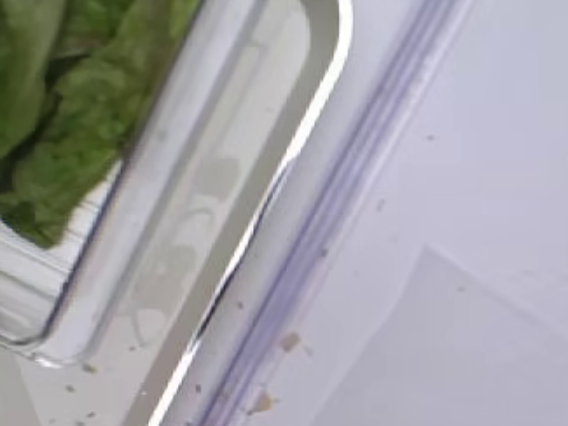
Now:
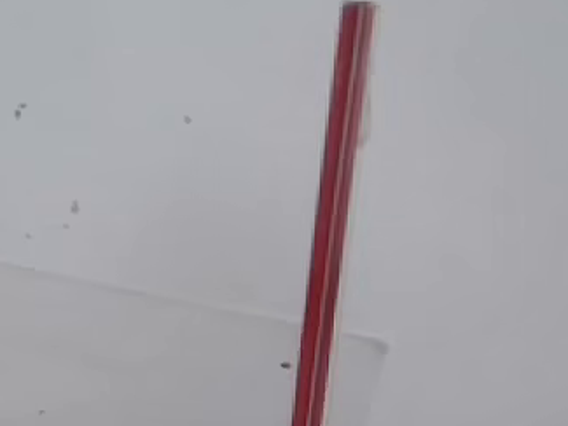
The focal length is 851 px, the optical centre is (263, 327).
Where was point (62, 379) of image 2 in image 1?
[491, 416]
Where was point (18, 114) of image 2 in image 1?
out of view
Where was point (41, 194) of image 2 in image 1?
[557, 241]
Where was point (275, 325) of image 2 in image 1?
out of view
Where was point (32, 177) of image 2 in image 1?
[557, 222]
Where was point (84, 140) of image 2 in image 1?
out of view
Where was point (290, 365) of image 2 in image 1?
out of view
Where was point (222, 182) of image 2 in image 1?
out of view
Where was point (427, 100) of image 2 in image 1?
out of view
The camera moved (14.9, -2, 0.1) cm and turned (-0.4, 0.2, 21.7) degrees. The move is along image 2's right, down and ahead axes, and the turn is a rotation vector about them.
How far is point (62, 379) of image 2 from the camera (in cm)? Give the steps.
In image 1: (491, 416)
Lens distortion: small
Corrected for the turn = (491, 416) rotated by (0.4, -0.2, -21.7) degrees = (503, 320)
Shift in x = 503 - 62 = 441 px
Pixels from centre = 503 - 263 = 240 px
Depth = (focal length * move right - pixels from centre * move ahead) / shift = (851 * 14.9 - 240 * 0.1) / 441 = (12679.9 - 24) / 441 = 12655.9 / 441 = 28.7 cm
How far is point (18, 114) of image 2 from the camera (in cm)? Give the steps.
In image 1: out of view, so can't triangulate
Depth ~ 27.2 cm
